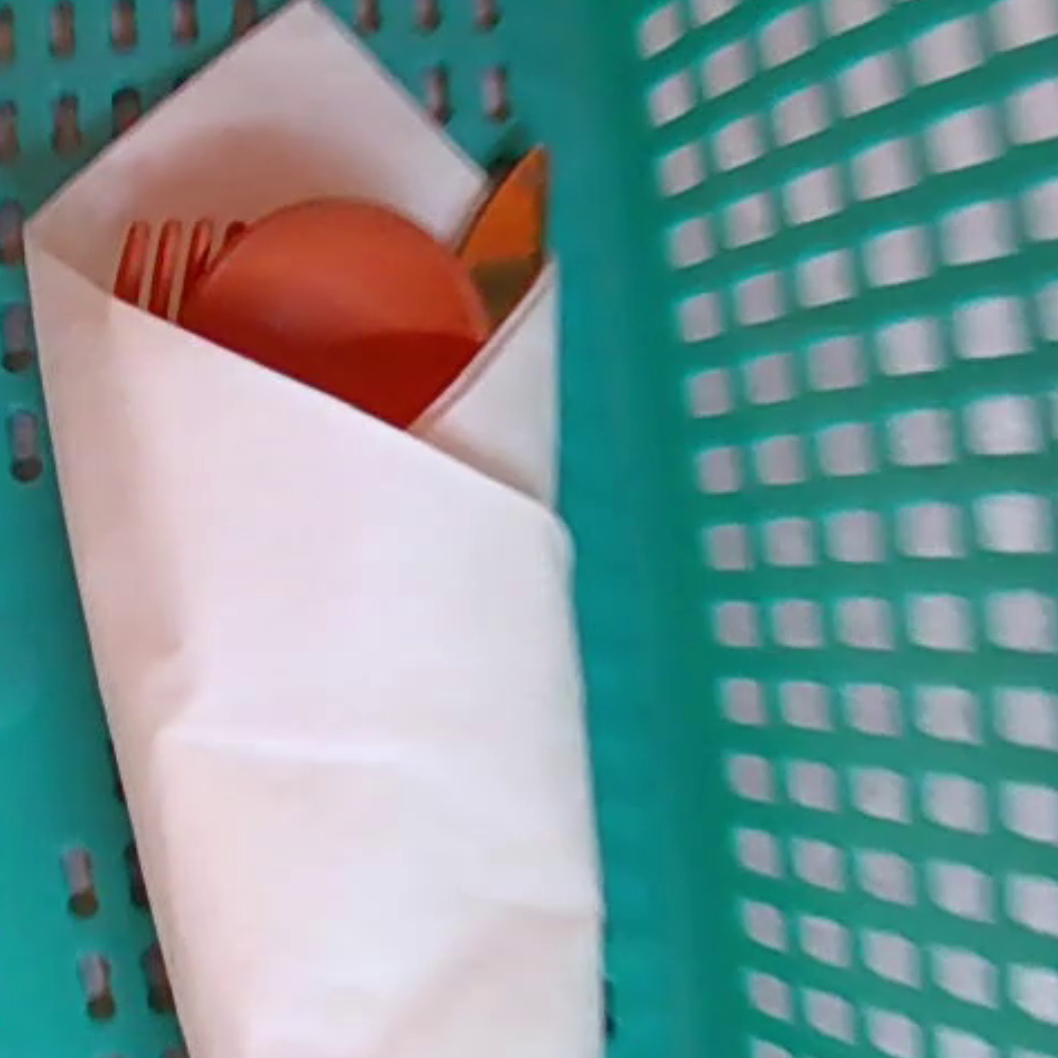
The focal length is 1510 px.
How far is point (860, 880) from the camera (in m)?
0.186
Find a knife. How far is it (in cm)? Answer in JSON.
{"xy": [502, 222], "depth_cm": 21.0}
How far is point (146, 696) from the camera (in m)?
0.176
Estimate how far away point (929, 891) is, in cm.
17.5
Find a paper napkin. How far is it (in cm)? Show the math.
Pixel: (359, 804)
Edges: (134, 833), (588, 768)
Size in pixels = sqrt((588 - 134)^2 + (833 - 768)^2) = 459 px
Real size ≈ 6.0 cm
Depth = focal length * real size / size in pixels = 1510 * 6.0 / 459 = 19.7 cm
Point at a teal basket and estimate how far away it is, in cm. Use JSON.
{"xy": [893, 537], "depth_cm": 17.4}
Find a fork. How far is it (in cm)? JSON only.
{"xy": [159, 260], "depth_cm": 19.3}
